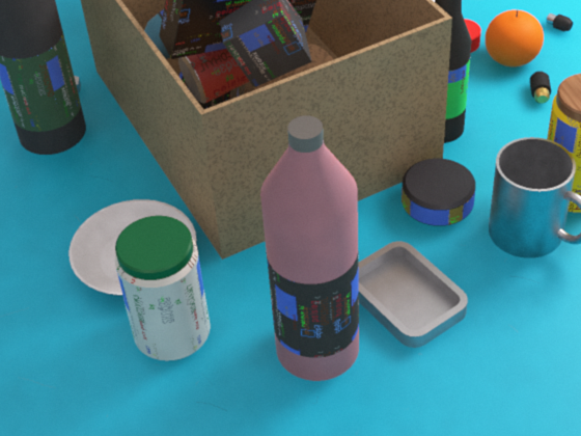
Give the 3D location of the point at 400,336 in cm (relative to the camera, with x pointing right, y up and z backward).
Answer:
(11.6, -12.5, -115.3)

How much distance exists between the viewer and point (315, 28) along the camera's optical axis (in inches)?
59.85

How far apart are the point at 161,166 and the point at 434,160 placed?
336 mm

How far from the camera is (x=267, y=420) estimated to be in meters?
1.102

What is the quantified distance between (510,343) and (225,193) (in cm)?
34.1

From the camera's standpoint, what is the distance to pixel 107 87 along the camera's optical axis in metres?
1.477

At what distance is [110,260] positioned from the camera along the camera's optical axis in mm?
1256

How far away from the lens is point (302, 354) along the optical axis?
1.103m

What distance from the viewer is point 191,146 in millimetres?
1181

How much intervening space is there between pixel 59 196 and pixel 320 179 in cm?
49.4

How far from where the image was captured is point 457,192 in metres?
1.258

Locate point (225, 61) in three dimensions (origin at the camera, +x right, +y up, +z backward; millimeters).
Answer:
(-77, 184, -1288)

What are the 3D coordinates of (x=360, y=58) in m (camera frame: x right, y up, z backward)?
(0.074, 0.168, -1.153)

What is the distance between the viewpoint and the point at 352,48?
4.709ft

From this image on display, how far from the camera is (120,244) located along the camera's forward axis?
107.9 cm
